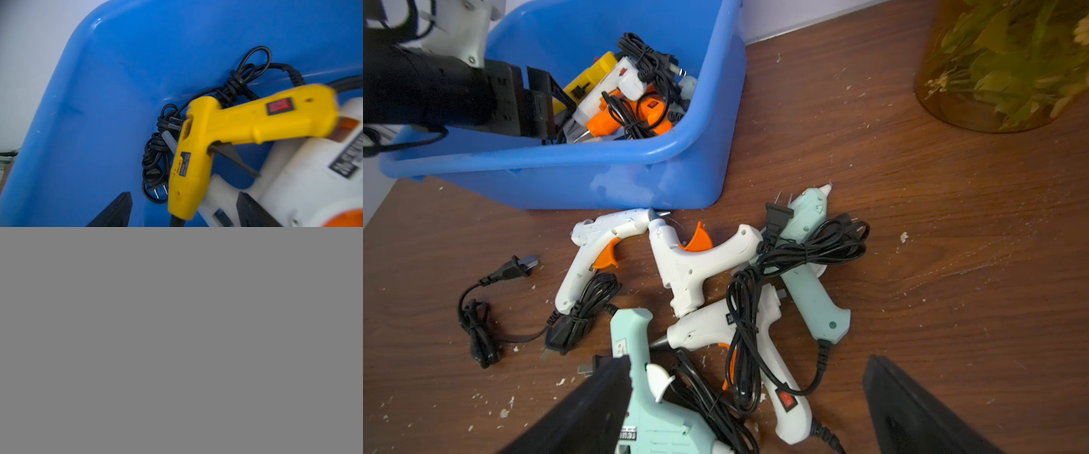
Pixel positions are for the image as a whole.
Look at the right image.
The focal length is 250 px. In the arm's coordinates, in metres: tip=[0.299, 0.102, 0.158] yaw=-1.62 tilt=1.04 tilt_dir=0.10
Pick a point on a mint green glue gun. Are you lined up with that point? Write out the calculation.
Mint green glue gun: pixel (634, 334)
Spot straight below the gripper: (782, 387)
Offset right in the image ≈ -0.127 m
Offset up in the image ≈ 0.038 m
Image right, in the arm's axes = (cos(yaw), sin(yaw)) = (cos(-1.62), sin(-1.62)) = (-0.049, -0.999)
Image up, in the arm's axes = (-sin(yaw), cos(yaw)) = (0.999, -0.049)
Move = offset right × image right + offset up × image up = -0.127 × (-0.049, -0.999) + 0.038 × (0.999, -0.049) = (0.044, 0.125) m
New position = tip + move = (0.299, 0.102) + (0.044, 0.125) = (0.343, 0.227) m
Length of the move = √(0.044² + 0.125²) = 0.133 m
Lined up (within 0.02 m)? 0.133 ≥ 0.02, so no
